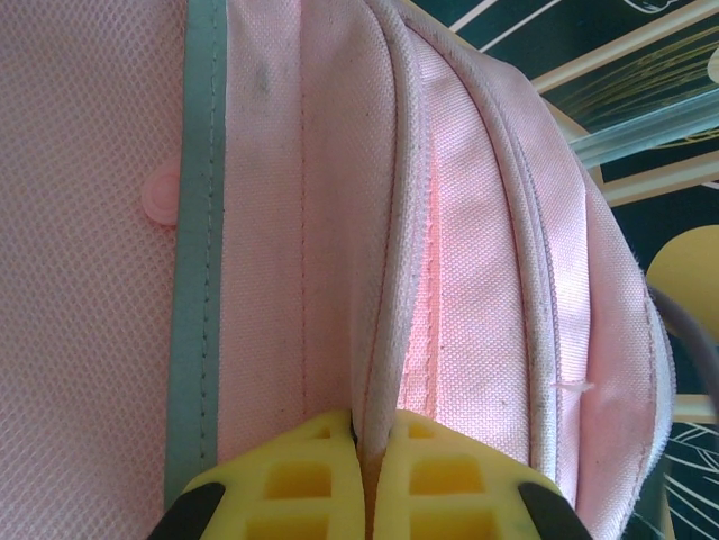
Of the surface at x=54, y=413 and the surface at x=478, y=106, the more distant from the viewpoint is the surface at x=478, y=106.
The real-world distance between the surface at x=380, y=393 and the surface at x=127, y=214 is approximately 65 mm.
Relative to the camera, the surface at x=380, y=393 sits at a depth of 82 mm.
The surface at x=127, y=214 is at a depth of 95 mm.
